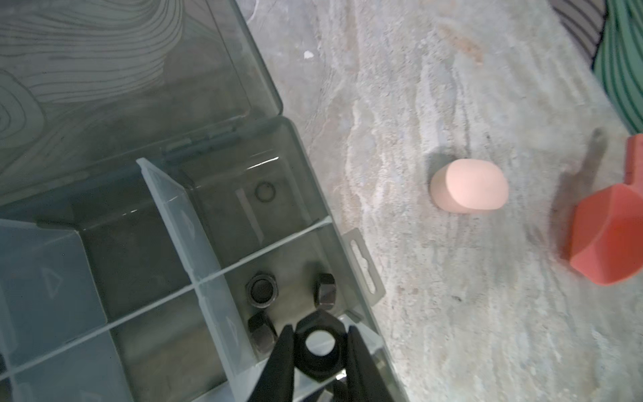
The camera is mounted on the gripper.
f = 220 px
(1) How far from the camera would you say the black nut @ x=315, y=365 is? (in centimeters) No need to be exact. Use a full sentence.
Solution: The depth of the black nut @ x=315, y=365 is 8 centimeters.
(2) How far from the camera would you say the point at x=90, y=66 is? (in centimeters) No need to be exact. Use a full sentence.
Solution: The depth of the point at x=90, y=66 is 17 centimeters.
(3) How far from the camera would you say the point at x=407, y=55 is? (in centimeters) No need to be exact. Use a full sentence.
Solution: The depth of the point at x=407, y=55 is 22 centimeters.
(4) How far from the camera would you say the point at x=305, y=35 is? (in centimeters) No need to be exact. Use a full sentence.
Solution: The depth of the point at x=305, y=35 is 21 centimeters.
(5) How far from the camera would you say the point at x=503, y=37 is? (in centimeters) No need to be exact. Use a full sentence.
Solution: The depth of the point at x=503, y=37 is 25 centimeters.
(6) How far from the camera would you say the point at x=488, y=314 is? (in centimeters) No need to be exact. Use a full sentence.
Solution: The depth of the point at x=488, y=314 is 19 centimeters.
